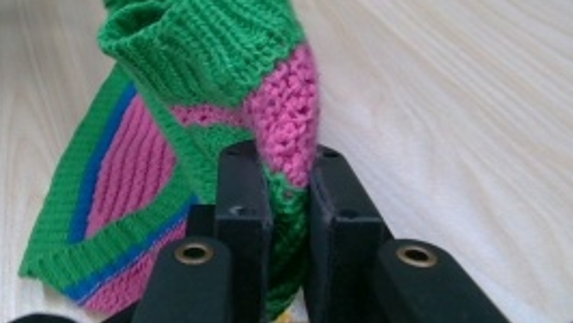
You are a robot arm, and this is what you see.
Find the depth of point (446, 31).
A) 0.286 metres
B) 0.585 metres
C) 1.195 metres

A

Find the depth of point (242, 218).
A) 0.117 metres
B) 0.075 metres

B

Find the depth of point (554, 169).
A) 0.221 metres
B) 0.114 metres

A

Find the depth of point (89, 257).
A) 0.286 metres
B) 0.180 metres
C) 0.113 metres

B

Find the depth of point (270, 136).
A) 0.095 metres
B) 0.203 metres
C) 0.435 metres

A

